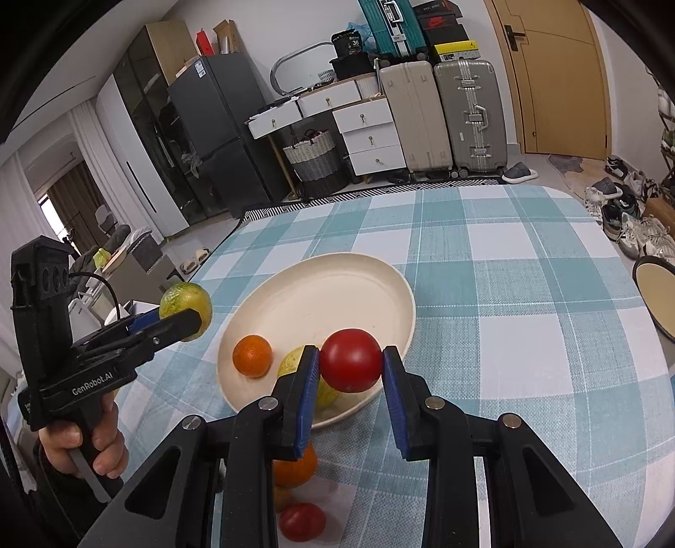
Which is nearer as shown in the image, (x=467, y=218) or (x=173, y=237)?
(x=467, y=218)

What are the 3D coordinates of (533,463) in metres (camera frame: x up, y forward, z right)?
(-0.047, 0.045, 0.050)

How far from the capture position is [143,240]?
1270mm

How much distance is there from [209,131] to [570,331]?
7.538 feet

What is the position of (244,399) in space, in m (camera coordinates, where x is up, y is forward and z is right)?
(-0.095, 0.201, -0.093)

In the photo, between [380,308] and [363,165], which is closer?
[380,308]

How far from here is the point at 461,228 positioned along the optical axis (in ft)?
0.974

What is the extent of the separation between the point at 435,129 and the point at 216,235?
198.9 cm

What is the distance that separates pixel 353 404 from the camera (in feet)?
0.578

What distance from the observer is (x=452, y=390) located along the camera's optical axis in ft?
0.548

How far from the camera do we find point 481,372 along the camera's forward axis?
6.59 inches

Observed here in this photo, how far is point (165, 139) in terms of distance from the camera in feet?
5.575

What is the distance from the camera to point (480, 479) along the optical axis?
0.114 m

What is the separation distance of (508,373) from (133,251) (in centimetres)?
182.8

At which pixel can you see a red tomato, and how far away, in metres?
(350, 366), 0.105 metres

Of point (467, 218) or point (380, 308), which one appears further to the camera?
point (467, 218)

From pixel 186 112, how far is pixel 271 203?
3.797 ft

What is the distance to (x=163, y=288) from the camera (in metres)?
1.409
